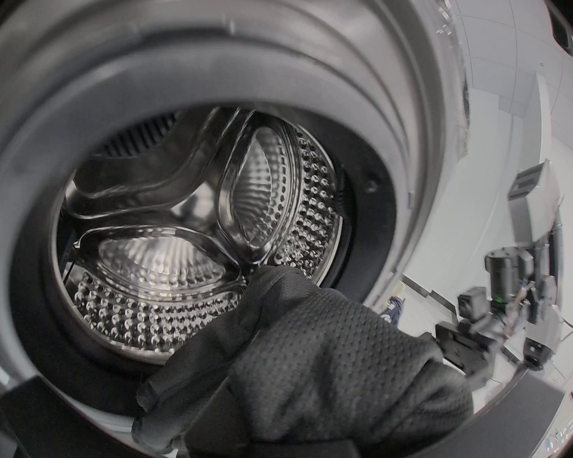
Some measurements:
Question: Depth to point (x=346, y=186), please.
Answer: I'd say 16.7 cm.

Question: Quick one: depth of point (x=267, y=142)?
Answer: Roughly 36.6 cm from the viewpoint.

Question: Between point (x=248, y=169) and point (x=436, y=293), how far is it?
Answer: The distance is about 259.2 cm.

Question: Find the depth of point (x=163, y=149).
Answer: Looks like 24.5 cm.

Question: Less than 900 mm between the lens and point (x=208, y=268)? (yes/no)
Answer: yes

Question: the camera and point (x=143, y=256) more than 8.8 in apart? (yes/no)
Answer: yes

